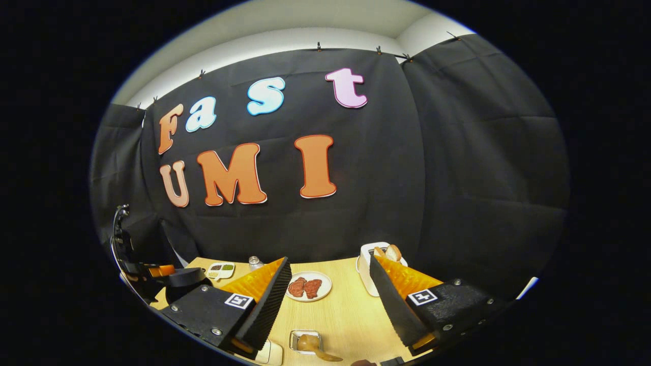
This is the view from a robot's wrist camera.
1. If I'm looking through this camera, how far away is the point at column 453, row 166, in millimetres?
Around 565 mm.
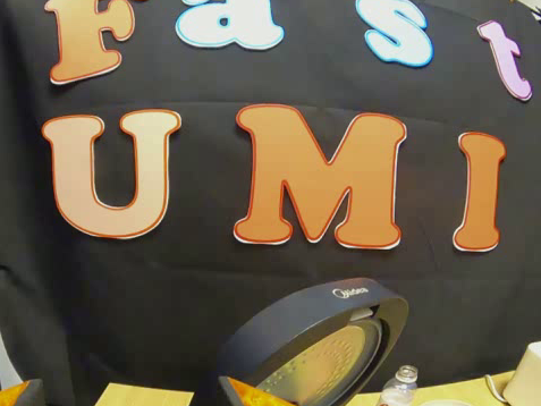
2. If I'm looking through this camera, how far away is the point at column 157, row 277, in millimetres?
Around 765 mm.
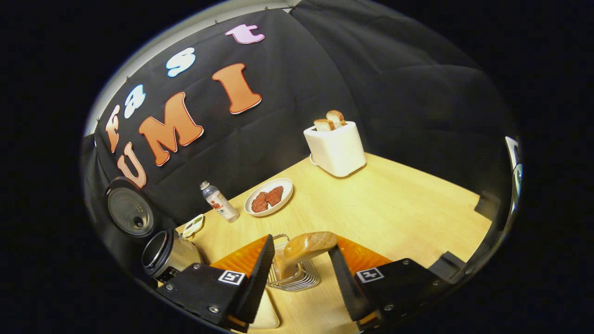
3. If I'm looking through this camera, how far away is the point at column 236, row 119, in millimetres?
Around 594 mm.
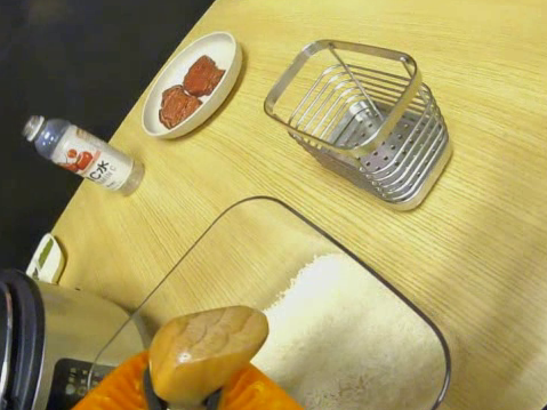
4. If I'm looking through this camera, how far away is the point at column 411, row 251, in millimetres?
Around 245 mm.
